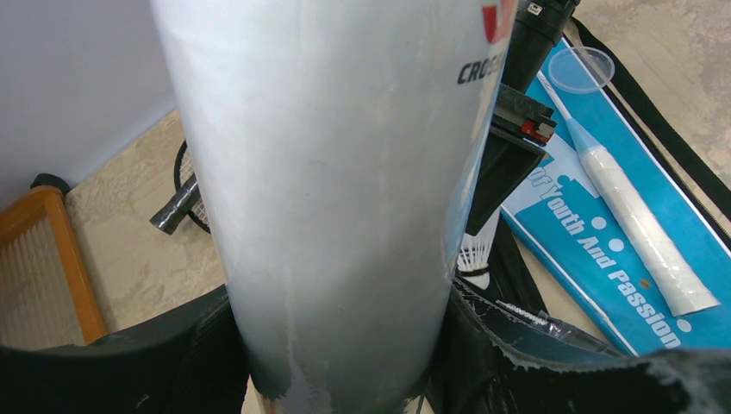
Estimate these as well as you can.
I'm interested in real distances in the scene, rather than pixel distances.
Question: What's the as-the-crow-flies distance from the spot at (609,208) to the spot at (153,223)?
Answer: about 48 cm

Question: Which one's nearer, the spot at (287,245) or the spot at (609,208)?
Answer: the spot at (287,245)

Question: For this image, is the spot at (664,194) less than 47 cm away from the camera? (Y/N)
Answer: Y

